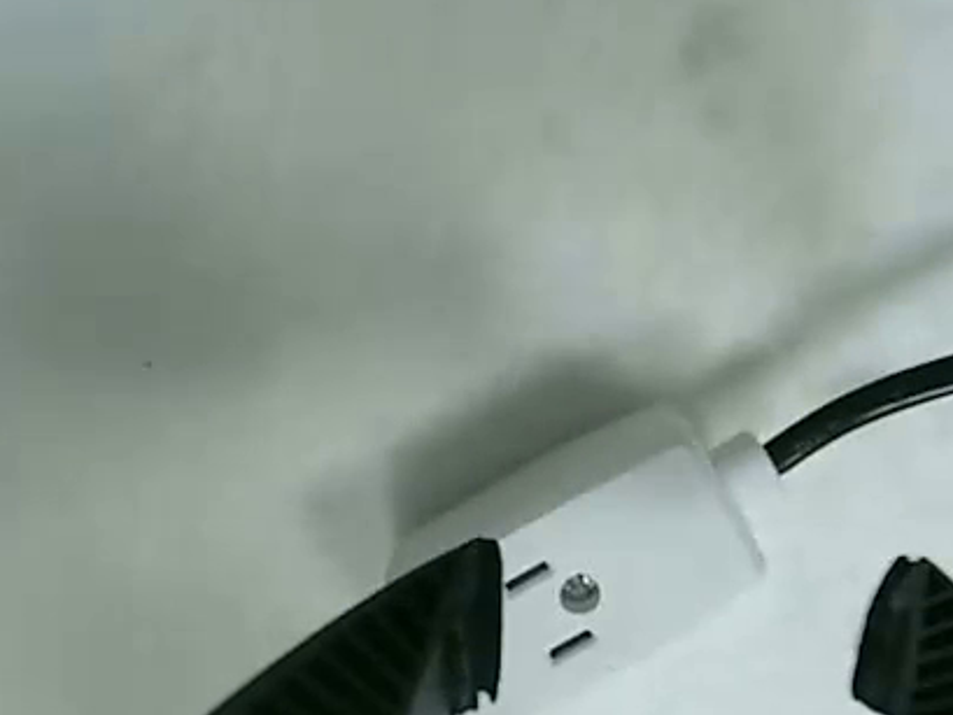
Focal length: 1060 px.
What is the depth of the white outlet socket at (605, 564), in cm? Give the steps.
Physical span ≈ 3.5 cm
Opposite edges: (544, 458), (653, 648)
Span in the image = sqrt((653 - 544)^2 + (648 - 458)^2) = 219 px
Distance = focal length * physical span / span in the image = 1060 * 3.5 / 219 = 16.9 cm
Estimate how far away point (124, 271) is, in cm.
15.4
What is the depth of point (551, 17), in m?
0.15
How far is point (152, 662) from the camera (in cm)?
17.0
